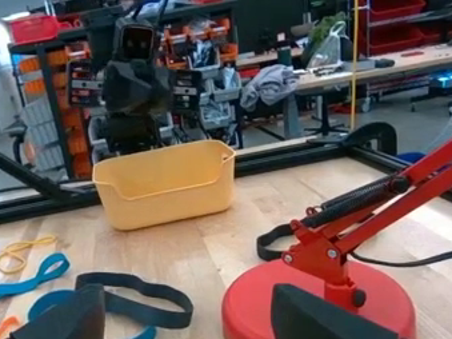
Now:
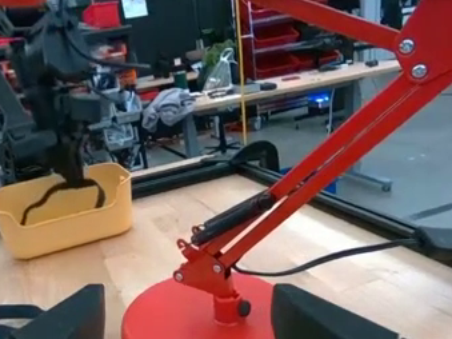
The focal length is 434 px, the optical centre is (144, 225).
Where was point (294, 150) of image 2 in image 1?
[409, 133]
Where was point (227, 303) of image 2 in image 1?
[340, 291]
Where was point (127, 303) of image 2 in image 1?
[227, 282]
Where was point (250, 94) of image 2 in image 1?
[362, 71]
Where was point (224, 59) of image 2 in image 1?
[334, 33]
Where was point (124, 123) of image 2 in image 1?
[222, 101]
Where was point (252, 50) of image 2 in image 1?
[367, 23]
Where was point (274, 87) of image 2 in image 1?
[391, 64]
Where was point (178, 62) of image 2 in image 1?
[281, 37]
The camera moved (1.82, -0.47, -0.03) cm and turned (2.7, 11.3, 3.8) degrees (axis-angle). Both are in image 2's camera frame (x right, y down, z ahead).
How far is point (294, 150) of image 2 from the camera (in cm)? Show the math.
In image 1: (409, 133)
Lens distortion: small
Without the rotation = (409, 133) rotated by (-2.7, -11.3, -3.8) degrees = (296, 149)
Parallax in x = 296 - 294 = 2 px, too small to triangulate
Depth by eye ~ 359.3 cm
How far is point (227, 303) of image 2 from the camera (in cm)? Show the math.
In image 1: (340, 291)
Lens distortion: small
Without the rotation = (340, 291) rotated by (-2.7, -11.3, -3.8) degrees = (250, 297)
Parallax in x = 250 - 227 = 23 px
Pixels from centre = 250 - 144 = 106 px
Depth = (focal length * move right - pixels from centre * move ahead) / parallax = (434 * 1.82 - 106 * (-0.03)) / 23 = (789.88 - (-3.18)) / 23 = 793.06 / 23 = 34.5 cm
